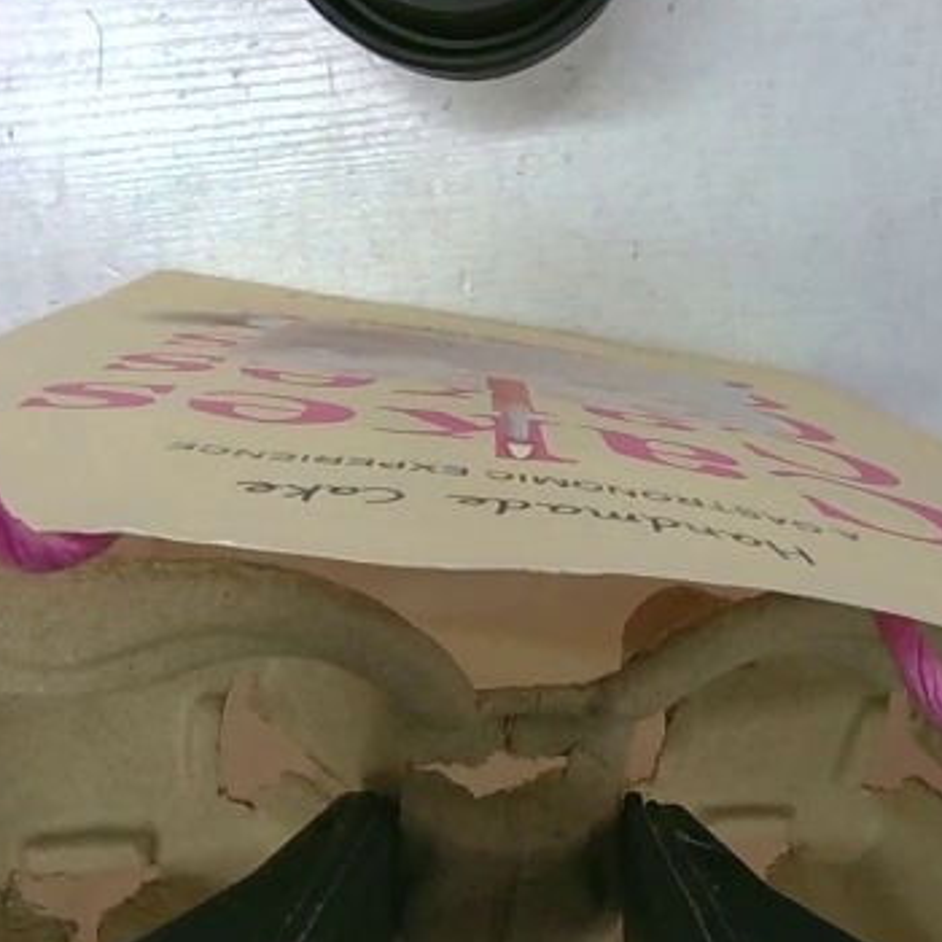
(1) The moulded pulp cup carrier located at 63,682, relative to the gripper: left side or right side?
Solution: Left
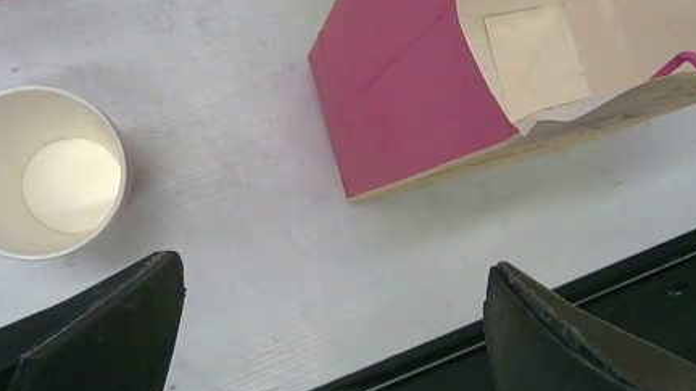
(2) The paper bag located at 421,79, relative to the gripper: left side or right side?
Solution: Right
